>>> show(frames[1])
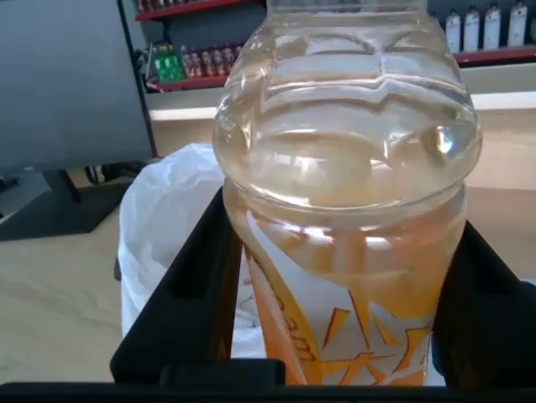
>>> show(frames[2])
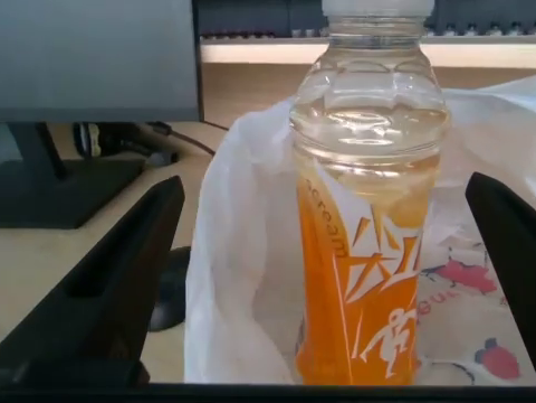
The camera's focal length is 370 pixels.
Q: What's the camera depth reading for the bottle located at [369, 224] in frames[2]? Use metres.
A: Estimated at 0.137 m.
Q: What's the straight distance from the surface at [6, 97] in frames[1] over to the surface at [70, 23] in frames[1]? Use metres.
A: About 0.193 m apart.
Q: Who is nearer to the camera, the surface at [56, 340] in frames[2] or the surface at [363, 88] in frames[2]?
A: The surface at [56, 340] in frames[2].
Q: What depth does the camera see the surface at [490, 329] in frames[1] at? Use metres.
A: Somewhere near 0.068 m.
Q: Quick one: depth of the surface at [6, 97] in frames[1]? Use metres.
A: Depth: 0.706 m.
